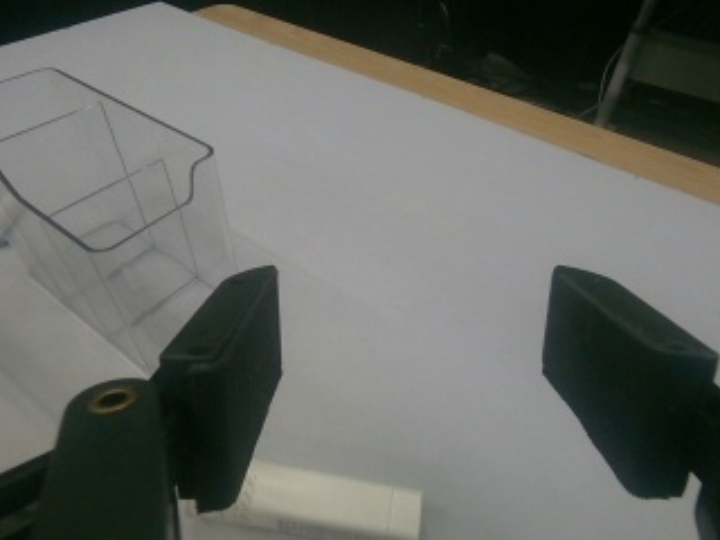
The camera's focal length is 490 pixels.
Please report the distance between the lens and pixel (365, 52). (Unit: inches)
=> 22.8 inches
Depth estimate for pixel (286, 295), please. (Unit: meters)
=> 0.280 meters
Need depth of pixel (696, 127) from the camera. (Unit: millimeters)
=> 1905 millimeters
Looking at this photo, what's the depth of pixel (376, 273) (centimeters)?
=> 29.5 centimeters
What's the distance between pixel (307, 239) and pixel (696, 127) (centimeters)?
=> 216.2 centimeters
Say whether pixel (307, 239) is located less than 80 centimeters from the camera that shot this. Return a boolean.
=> True
